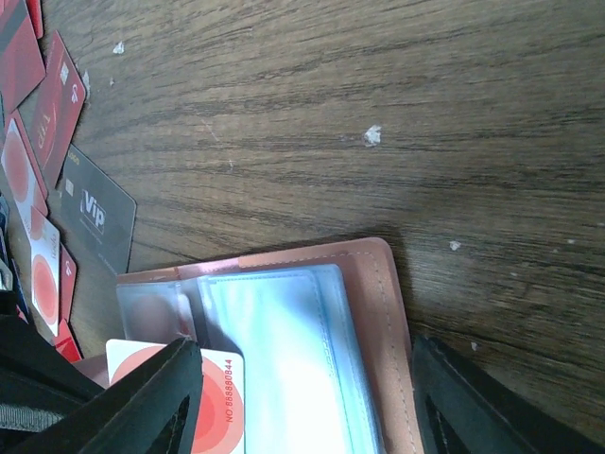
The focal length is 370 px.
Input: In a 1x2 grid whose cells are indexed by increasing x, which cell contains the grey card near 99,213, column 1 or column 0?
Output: Column 0.
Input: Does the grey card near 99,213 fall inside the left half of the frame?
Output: Yes.
